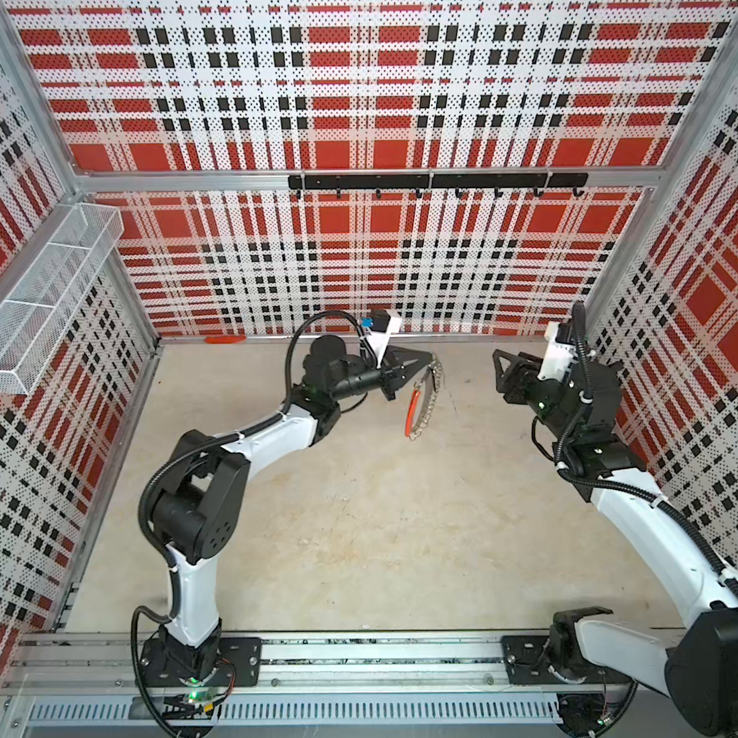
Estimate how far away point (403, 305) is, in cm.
124.4
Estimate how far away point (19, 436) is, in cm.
78.3
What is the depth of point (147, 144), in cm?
88.2
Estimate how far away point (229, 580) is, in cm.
84.2
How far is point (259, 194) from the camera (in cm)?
97.4
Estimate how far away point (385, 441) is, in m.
1.03
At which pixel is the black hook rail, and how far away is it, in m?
(457, 181), 0.904 m
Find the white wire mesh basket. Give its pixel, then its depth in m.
(12, 350), 0.703 m
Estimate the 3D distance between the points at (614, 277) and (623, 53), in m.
0.47
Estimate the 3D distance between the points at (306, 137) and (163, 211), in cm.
35.8
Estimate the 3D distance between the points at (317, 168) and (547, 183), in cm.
46.8
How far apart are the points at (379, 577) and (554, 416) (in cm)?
44.2
